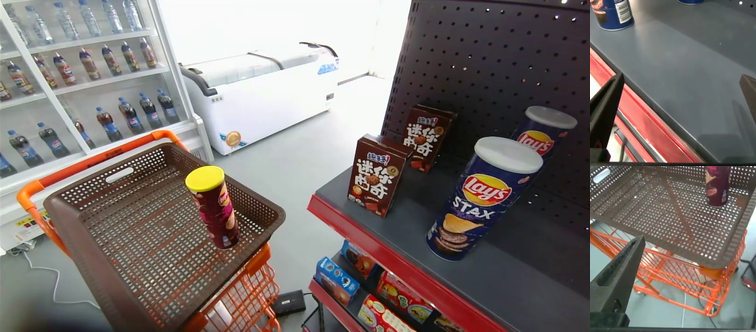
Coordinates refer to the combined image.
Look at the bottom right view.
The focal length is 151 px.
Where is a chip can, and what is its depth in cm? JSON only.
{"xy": [717, 187], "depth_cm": 39.3}
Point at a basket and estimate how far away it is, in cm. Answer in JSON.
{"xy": [659, 221], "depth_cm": 44.9}
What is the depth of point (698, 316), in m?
0.99
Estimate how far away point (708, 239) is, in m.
0.39
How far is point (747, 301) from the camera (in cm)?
98.6
